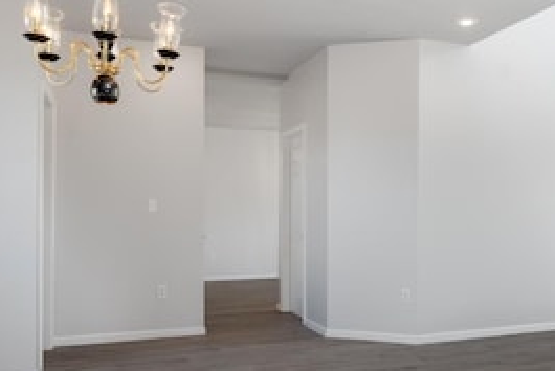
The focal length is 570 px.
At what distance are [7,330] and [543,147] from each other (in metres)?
4.99

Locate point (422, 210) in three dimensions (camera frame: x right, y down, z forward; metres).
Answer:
(1.40, 0.24, 5.32)

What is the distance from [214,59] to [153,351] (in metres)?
3.11

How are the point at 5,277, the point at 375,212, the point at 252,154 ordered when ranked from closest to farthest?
the point at 5,277 < the point at 375,212 < the point at 252,154

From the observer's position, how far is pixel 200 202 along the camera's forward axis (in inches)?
245

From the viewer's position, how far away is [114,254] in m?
6.09

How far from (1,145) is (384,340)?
11.3ft

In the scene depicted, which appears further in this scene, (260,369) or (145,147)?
(145,147)

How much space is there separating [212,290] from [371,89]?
5.26 metres

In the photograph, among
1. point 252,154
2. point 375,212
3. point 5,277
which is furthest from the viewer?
point 252,154

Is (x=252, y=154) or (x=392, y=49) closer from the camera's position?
(x=392, y=49)

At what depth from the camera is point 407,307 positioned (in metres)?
5.30

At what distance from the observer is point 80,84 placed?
611 centimetres

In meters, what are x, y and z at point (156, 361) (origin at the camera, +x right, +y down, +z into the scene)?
(-0.95, 1.49, 5.09)

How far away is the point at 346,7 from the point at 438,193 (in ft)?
6.30

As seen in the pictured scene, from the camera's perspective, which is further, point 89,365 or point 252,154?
point 252,154

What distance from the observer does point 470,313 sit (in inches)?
211

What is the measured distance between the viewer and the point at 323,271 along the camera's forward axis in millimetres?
5848

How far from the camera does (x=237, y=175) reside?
37.2 ft

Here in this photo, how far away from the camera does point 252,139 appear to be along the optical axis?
11455 millimetres

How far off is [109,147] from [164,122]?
556 mm

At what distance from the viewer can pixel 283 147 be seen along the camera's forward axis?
7.19m

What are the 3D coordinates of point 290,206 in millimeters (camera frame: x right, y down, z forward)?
(215, 273, 7202)
